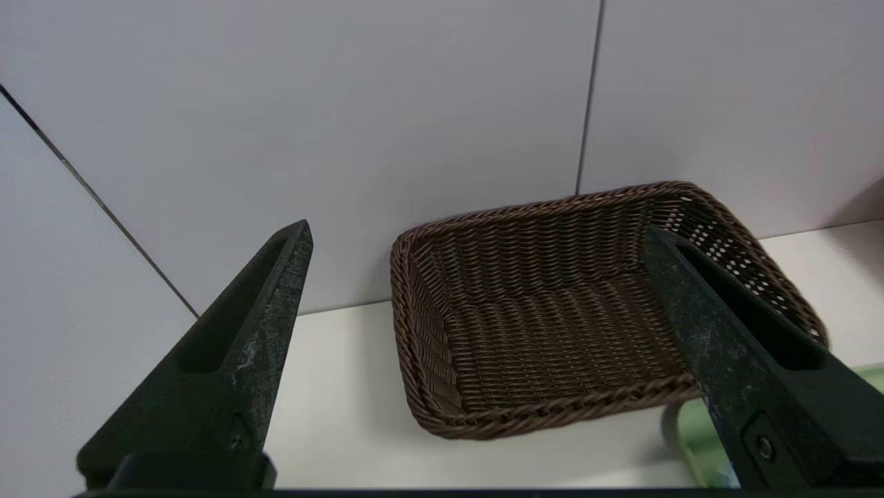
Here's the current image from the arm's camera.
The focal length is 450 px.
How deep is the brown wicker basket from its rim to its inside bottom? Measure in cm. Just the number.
9.6
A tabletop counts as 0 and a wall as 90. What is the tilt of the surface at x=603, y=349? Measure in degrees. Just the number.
1
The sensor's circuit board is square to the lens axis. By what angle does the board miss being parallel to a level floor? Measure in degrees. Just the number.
45
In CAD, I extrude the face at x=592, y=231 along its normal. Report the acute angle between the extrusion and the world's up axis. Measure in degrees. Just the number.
83
